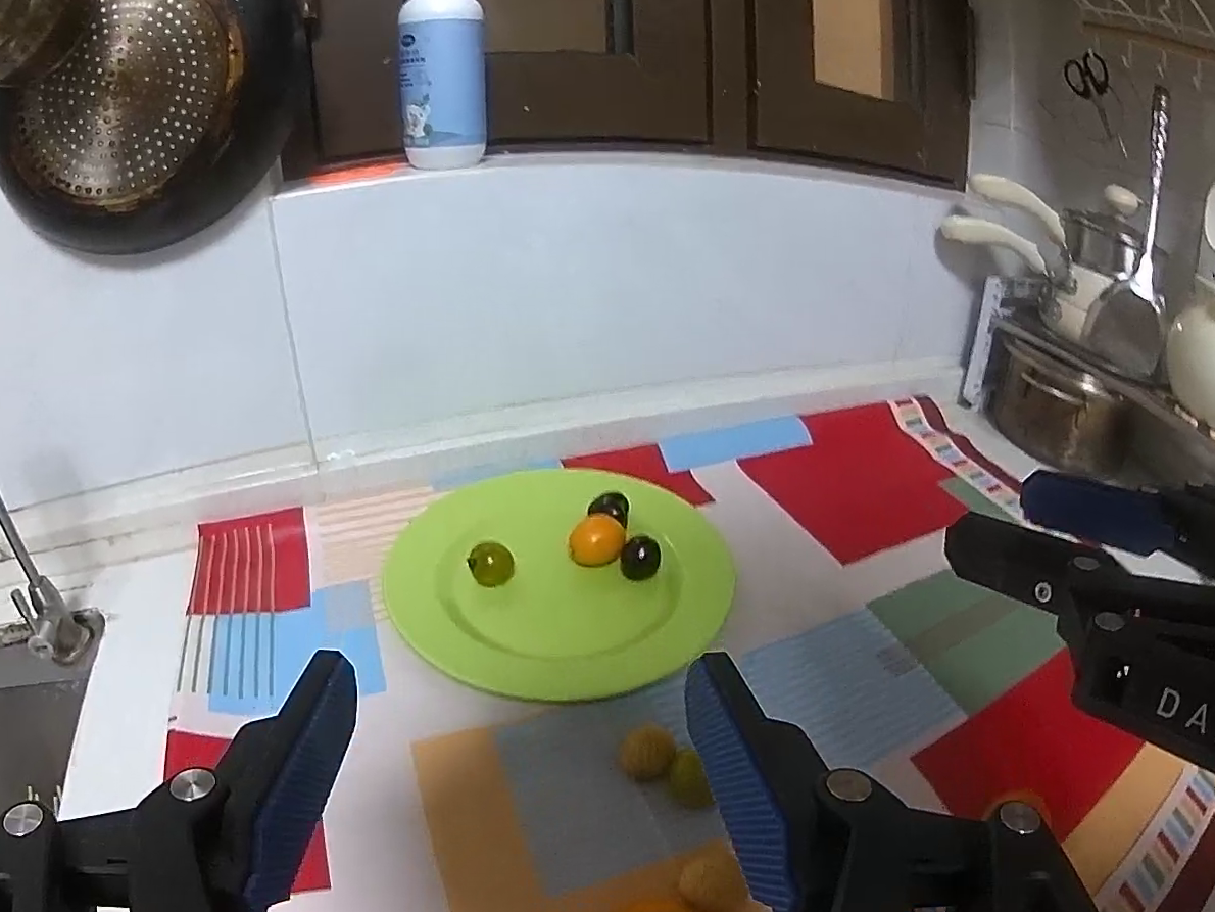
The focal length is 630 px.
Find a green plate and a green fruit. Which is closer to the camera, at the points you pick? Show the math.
Green plate: pixel (565, 630), depth ≈ 36.0 cm
Green fruit: pixel (683, 797), depth ≈ 25.6 cm
Comparison: 25.6 < 36.0
Closer to the camera: green fruit
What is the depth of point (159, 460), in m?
0.422
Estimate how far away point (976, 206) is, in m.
0.507
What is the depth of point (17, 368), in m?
0.346
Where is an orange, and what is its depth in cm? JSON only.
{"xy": [598, 538], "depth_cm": 39.3}
